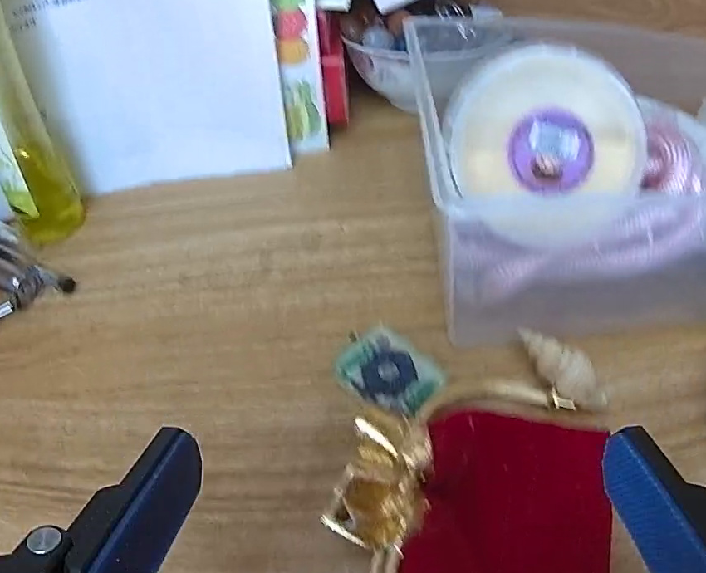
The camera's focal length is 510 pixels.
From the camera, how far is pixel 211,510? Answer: approximately 0.15 m
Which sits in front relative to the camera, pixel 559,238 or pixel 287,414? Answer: pixel 559,238
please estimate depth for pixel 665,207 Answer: approximately 0.13 m
